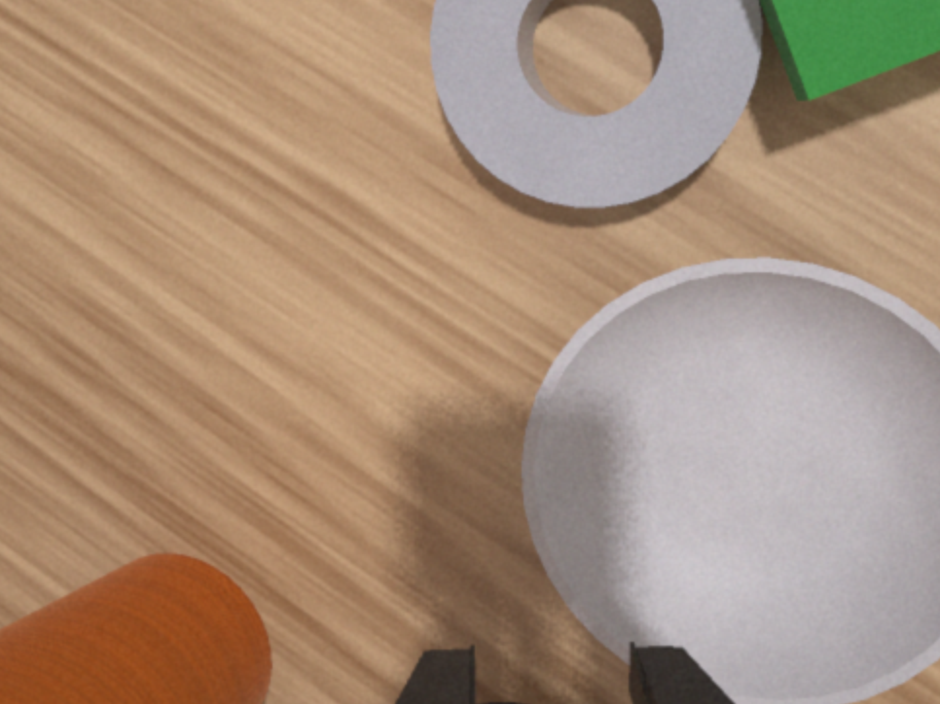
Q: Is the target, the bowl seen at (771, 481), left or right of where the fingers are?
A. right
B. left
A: A. right
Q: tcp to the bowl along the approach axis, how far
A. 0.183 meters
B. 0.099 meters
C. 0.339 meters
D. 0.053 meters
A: B. 0.099 meters
